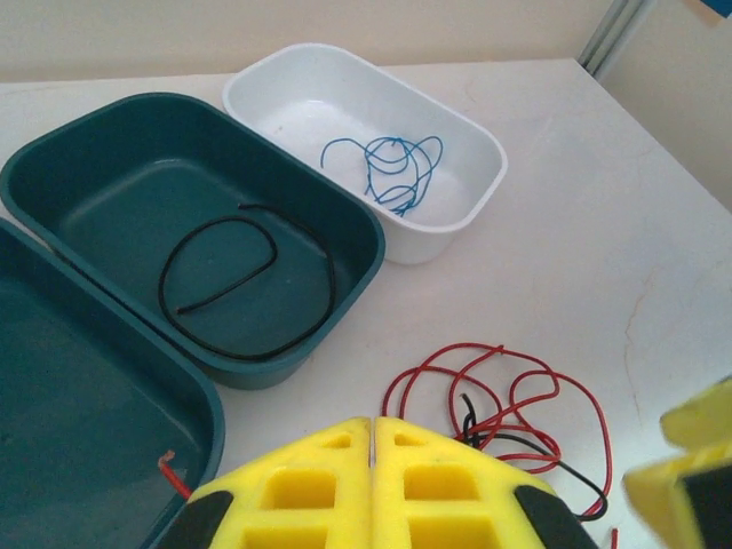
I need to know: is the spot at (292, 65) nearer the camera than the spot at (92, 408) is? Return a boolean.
False
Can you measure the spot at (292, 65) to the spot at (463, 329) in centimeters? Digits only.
30.7
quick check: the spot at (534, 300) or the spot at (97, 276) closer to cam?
spot at (97, 276)
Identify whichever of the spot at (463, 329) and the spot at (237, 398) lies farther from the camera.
spot at (463, 329)
